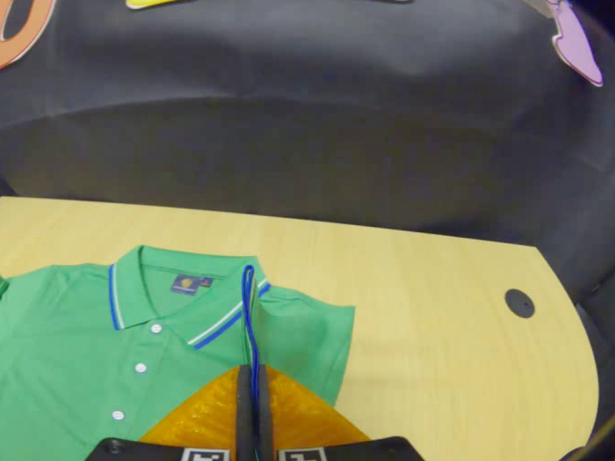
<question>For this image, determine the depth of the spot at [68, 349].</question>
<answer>It's 17.0 cm away.</answer>
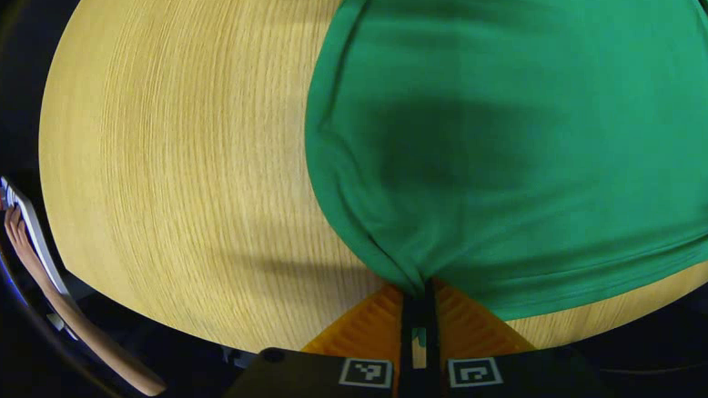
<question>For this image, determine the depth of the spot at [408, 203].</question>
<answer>It's 13.9 cm away.</answer>
